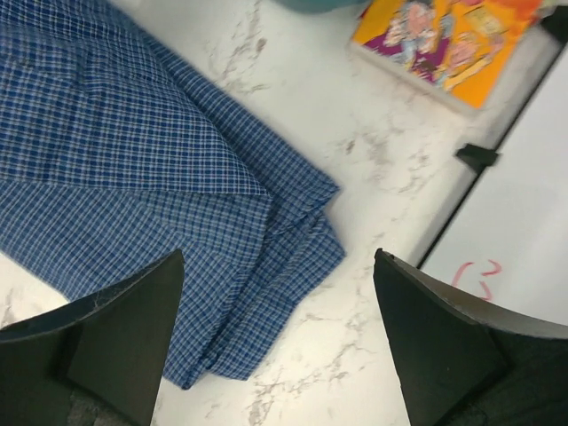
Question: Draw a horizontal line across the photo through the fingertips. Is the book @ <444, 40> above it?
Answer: Yes

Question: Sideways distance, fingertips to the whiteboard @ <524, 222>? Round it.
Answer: 21 cm right

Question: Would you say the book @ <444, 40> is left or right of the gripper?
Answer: Right

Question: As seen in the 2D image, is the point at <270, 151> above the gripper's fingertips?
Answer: Yes

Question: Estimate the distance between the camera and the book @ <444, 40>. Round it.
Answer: 30 cm

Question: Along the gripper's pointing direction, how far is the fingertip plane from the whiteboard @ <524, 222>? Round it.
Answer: 10 cm

